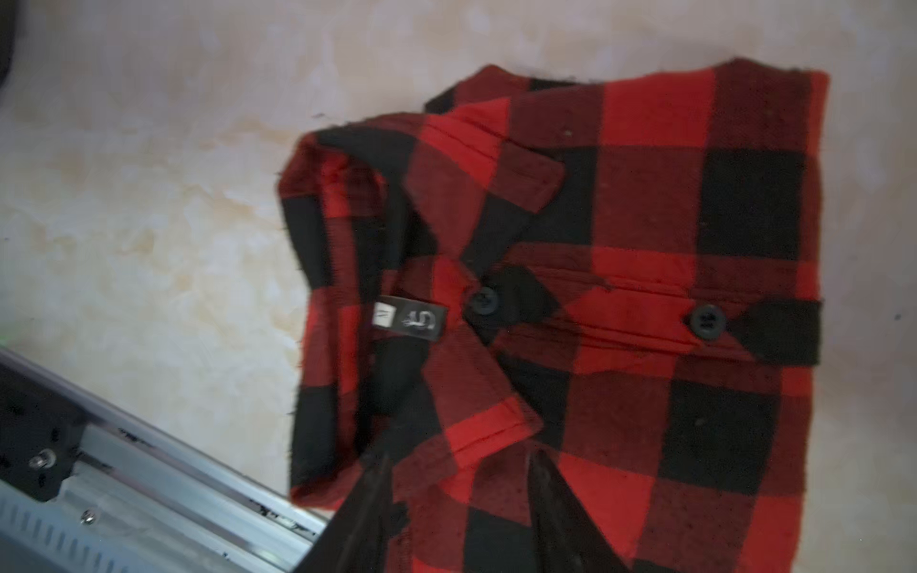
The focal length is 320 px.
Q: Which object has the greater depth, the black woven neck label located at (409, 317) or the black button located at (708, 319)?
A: The black woven neck label
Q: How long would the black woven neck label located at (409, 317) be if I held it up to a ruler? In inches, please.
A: Approximately 1.4 inches
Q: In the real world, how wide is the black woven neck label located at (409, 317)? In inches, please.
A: Approximately 0.7 inches
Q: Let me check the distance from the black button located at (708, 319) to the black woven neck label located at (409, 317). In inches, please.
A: Approximately 5.0 inches
